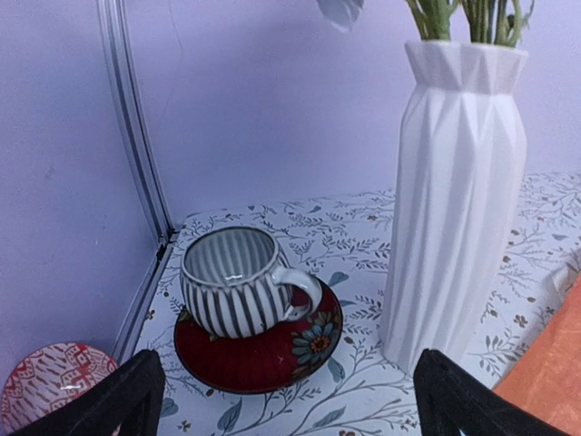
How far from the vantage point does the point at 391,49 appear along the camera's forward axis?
1.345 ft

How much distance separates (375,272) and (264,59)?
32.8 cm

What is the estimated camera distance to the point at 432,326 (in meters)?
0.185

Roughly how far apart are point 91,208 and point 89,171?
0.047 m

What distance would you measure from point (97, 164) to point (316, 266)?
30.9 centimetres

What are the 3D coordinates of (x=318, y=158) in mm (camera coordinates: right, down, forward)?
(49, -89, 490)

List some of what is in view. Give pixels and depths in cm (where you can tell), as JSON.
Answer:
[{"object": "red saucer", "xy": [263, 350], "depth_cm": 25.6}, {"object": "vase", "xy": [453, 191], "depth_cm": 14.2}, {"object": "striped grey cup", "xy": [231, 282]}, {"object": "red patterned dish", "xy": [50, 381], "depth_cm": 19.0}]

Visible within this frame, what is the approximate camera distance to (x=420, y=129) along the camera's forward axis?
0.144 meters

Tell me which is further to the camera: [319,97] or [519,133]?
[319,97]

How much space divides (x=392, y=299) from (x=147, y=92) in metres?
0.436

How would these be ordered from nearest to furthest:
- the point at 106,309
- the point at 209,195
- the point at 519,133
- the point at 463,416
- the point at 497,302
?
1. the point at 463,416
2. the point at 519,133
3. the point at 497,302
4. the point at 106,309
5. the point at 209,195

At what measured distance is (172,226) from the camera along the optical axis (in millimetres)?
522

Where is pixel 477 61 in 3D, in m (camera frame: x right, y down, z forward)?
(0.085, -0.069, 0.110)

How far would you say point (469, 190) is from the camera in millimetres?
135

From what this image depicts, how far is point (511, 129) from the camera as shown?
12.2 cm

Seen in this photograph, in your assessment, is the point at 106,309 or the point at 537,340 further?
the point at 106,309

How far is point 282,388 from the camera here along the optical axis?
0.211 m

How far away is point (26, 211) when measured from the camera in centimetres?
21.6
